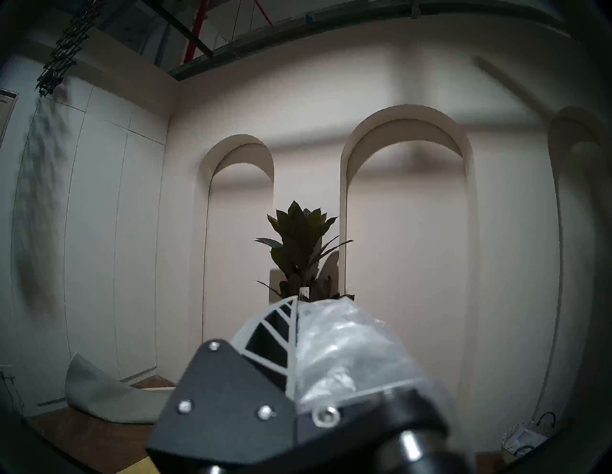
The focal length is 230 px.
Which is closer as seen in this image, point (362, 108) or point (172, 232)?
point (362, 108)

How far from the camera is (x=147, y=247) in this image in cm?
196.2

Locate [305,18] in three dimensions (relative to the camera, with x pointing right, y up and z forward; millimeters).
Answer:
(33, 1821, 1680)

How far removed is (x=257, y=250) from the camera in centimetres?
188.6

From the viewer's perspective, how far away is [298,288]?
1.32m

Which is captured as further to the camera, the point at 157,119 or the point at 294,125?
the point at 157,119

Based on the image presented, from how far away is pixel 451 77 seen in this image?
127.8cm

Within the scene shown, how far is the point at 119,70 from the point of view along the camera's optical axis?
1559mm

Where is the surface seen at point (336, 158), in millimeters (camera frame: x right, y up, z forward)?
(235, 511, 1522)

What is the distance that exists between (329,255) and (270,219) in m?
0.45

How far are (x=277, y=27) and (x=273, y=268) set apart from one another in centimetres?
207.3

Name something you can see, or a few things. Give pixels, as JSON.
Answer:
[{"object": "clear plastic wrapping", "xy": [347, 351]}]

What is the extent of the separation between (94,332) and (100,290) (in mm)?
327

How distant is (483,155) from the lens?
1.19m

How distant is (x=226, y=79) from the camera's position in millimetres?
1956

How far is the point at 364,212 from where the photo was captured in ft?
5.31

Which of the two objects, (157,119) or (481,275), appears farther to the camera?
(157,119)

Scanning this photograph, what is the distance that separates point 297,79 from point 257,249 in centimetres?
137.0
